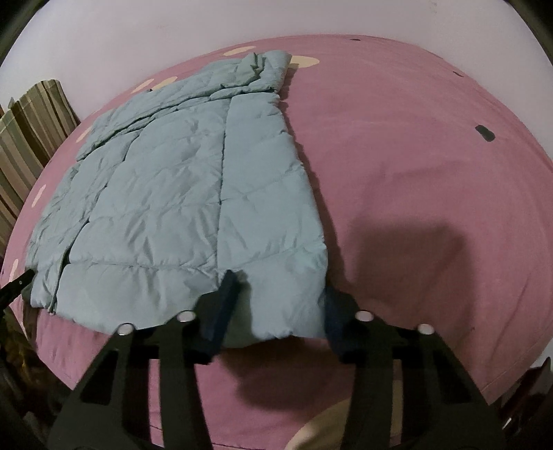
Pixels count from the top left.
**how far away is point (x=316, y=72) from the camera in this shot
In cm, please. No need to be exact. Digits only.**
32

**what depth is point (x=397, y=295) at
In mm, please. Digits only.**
119

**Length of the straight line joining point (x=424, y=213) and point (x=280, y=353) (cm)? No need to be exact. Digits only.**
15

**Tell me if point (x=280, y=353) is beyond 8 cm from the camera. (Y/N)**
Y

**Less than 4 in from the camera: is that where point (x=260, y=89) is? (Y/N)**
N

